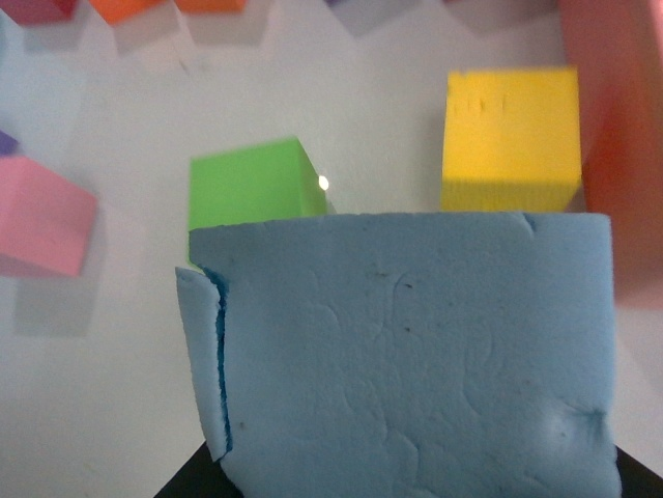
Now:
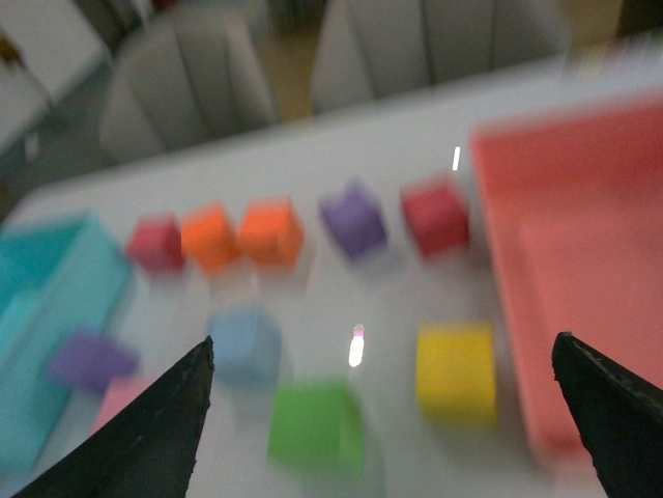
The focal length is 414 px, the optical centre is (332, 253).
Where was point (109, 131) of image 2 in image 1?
out of view
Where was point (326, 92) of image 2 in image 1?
out of view
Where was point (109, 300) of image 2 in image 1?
out of view
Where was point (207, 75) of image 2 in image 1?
out of view
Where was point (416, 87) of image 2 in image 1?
out of view
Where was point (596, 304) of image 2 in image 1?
out of view
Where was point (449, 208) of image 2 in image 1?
out of view
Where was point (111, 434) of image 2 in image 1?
on the gripper
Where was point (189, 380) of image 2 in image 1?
on the gripper
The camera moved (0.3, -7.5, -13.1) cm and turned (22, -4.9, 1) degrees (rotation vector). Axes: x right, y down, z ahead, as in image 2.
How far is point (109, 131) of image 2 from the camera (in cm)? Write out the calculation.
Match in image 1: out of view, so can't triangulate
Depth by eye ≈ 97.7 cm
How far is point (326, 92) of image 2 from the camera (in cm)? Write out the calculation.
Match in image 1: out of view, so can't triangulate
Depth by eye ≈ 78.9 cm
